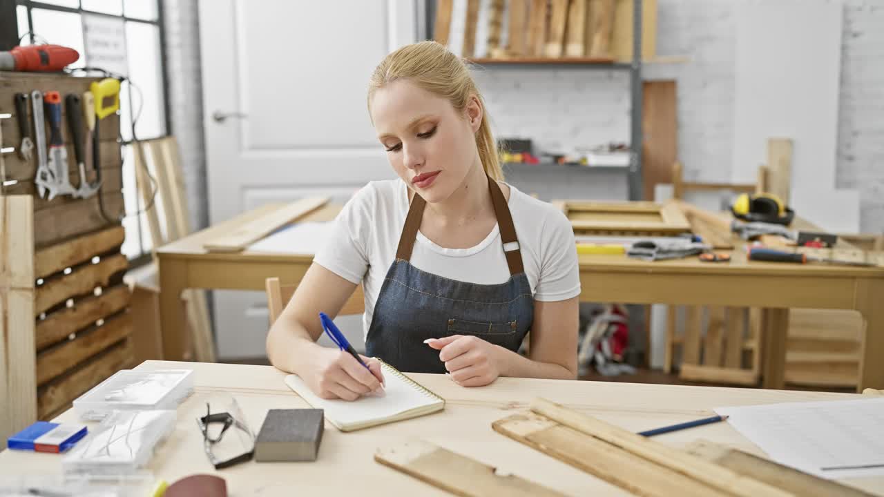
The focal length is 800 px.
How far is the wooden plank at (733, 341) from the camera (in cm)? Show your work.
Opposite edges: (736, 307), (731, 368)
Real size across the line of sight ~ 30.7 cm
Size in the image = sqrt((736 - 731)**2 + (368 - 307)**2) = 61 px
Depth = focal length * real size / size in the image = 800 * 30.7 / 61 = 402.6 cm
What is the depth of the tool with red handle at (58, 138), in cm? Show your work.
Opposite edges: (56, 91), (63, 195)
Real size across the line of sight ~ 28.9 cm
Size in the image = sqrt((63 - 56)**2 + (195 - 91)**2) = 104 px
Depth = focal length * real size / size in the image = 800 * 28.9 / 104 = 222.3 cm
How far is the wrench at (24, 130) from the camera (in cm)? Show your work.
Opposite edges: (21, 92), (26, 161)
Real size across the line of sight ~ 17.9 cm
Size in the image = sqrt((26 - 21)**2 + (161 - 92)**2) = 69 px
Depth = focal length * real size / size in the image = 800 * 17.9 / 69 = 207.5 cm
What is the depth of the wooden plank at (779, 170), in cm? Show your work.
Opposite edges: (784, 137), (782, 201)
Real size across the line of sight ~ 35.5 cm
Size in the image = sqrt((784 - 782)**2 + (201 - 137)**2) = 64 px
Depth = focal length * real size / size in the image = 800 * 35.5 / 64 = 443.8 cm
